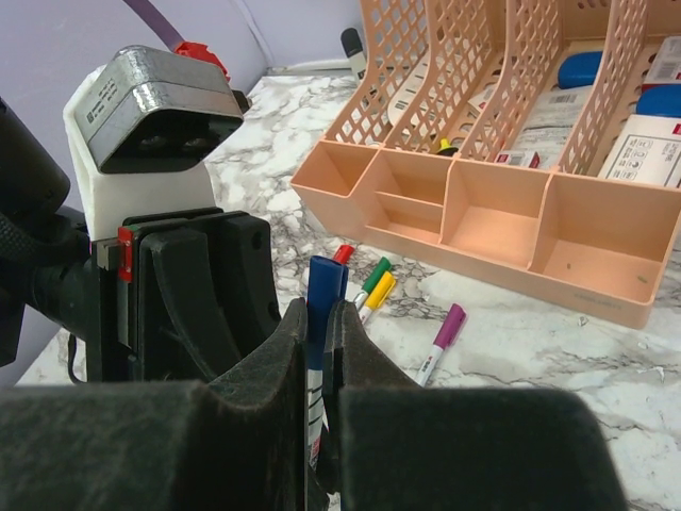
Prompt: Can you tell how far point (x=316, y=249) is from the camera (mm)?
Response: 494

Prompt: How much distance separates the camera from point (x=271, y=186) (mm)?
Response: 596

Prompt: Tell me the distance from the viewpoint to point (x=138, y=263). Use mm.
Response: 148

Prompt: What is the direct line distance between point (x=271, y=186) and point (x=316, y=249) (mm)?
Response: 154

